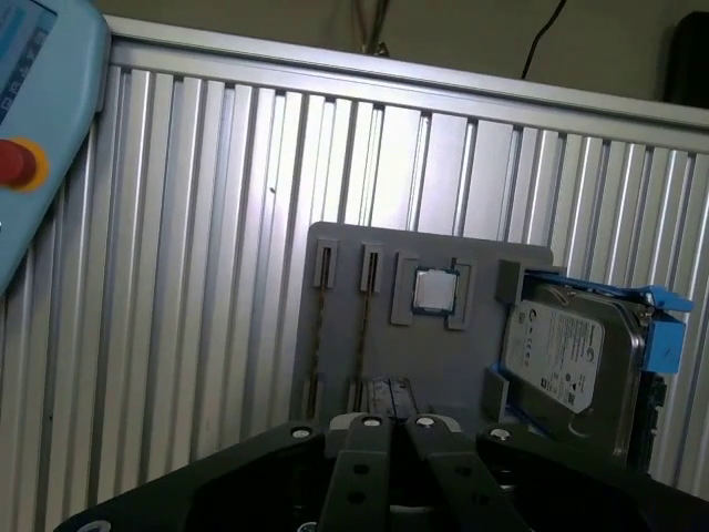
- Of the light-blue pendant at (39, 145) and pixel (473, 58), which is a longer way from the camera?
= pixel (473, 58)
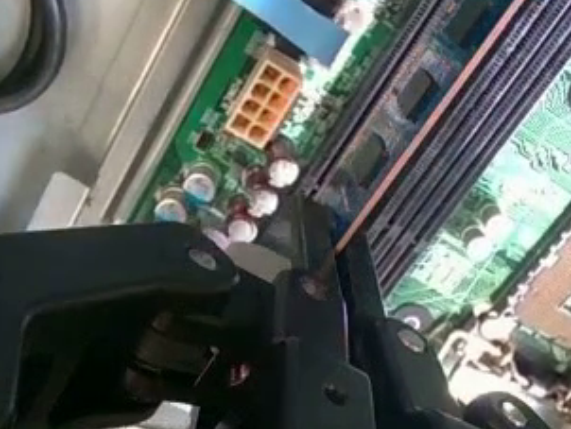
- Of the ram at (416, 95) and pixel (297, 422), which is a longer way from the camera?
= ram at (416, 95)
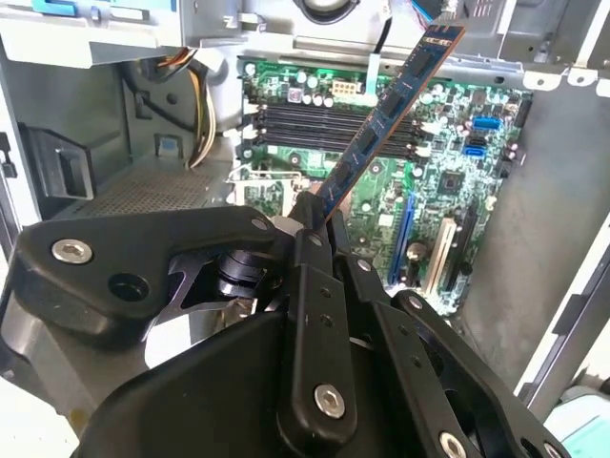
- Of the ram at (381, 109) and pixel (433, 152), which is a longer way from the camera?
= pixel (433, 152)
